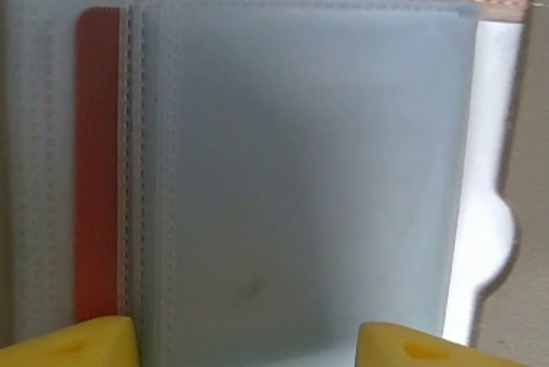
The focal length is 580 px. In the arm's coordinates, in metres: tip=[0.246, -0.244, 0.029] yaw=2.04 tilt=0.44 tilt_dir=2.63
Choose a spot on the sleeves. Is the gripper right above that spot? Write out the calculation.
Sleeves: pixel (295, 177)
Where the gripper would land: (242, 341)
Gap right in the image ≈ 0.009 m
Gap up in the image ≈ 0.027 m
Image right, in the arm's axes = (cos(yaw), sin(yaw)) = (cos(2.04), sin(2.04)) = (-0.452, 0.892)
Image up, in the arm's axes = (-sin(yaw), cos(yaw)) = (-0.892, -0.452)
Move = gap right * image right + gap up * image up = 0.009 * (-0.452, 0.892) + 0.027 * (-0.892, -0.452) = (-0.028, -0.004) m
New position = tip + move = (0.246, -0.244) + (-0.028, -0.004) = (0.218, -0.248) m
Length of the move = sqrt((-0.028)^2 + (-0.004)^2) = 0.028 m
Lined up (within 0.02 m)? 0.028 >= 0.02, so no
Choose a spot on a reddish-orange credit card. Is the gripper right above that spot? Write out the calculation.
Reddish-orange credit card: pixel (96, 161)
Where the gripper would land: (242, 341)
Gap right in the image ≈ -0.021 m
Gap up in the image ≈ 0.031 m
Image right, in the arm's axes = (cos(yaw), sin(yaw)) = (cos(2.04), sin(2.04)) = (-0.452, 0.892)
Image up, in the arm's axes = (-sin(yaw), cos(yaw)) = (-0.892, -0.452)
Move = gap right * image right + gap up * image up = -0.021 * (-0.452, 0.892) + 0.031 * (-0.892, -0.452) = (-0.018, -0.033) m
New position = tip + move = (0.246, -0.244) + (-0.018, -0.033) = (0.228, -0.277) m
Length of the move = sqrt((-0.018)^2 + (-0.033)^2) = 0.038 m
Lined up (within 0.02 m)? 0.038 >= 0.02, so no
